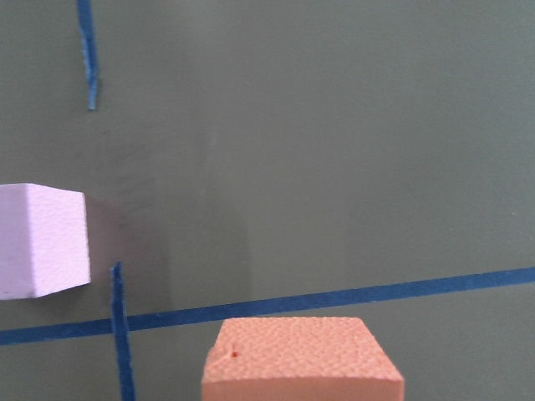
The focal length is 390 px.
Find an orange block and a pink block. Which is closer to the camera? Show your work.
Orange block: pixel (300, 358), depth ≈ 11.5 cm
Pink block: pixel (42, 241), depth ≈ 20.8 cm
Depths: 11.5 < 20.8
Closer to the camera: orange block
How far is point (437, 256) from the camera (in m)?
0.257
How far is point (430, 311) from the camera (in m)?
0.254
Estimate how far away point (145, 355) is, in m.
0.253
